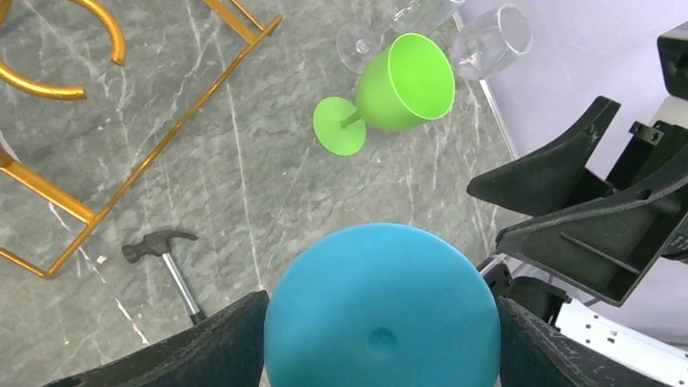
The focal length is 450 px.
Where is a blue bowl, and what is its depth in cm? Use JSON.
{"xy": [382, 328], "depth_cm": 13.3}
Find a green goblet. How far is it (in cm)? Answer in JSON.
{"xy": [414, 87], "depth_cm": 48.9}
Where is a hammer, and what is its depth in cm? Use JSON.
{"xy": [154, 244], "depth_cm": 41.9}
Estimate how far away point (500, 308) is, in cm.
14.0
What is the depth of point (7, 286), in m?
0.366
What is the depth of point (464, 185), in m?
0.689
